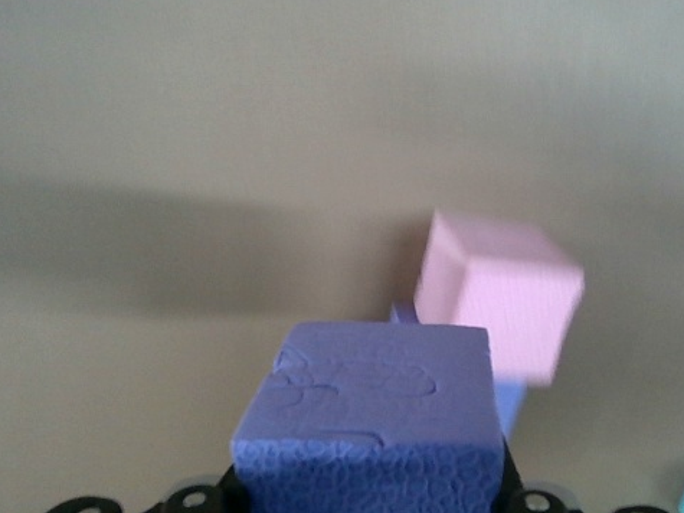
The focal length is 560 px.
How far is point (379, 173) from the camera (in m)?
0.287
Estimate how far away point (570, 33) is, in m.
0.276
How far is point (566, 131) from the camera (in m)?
0.298
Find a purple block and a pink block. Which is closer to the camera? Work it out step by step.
Purple block: at (369, 447), depth: about 12.0 cm
Pink block: at (496, 277), depth: about 24.5 cm
Depths: 12.0 < 24.5
Closer to the camera: purple block
